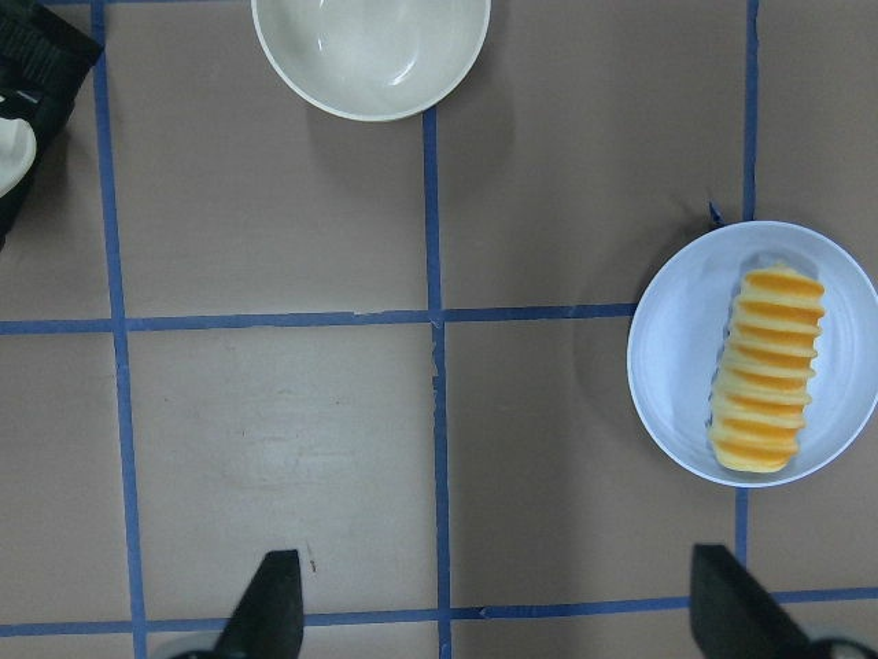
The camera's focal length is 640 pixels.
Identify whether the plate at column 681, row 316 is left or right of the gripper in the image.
Right
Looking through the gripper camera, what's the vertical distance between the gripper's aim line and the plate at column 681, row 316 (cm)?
Up by 3.2 cm
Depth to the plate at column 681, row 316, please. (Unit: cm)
49.2 cm
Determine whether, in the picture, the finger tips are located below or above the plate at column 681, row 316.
Below
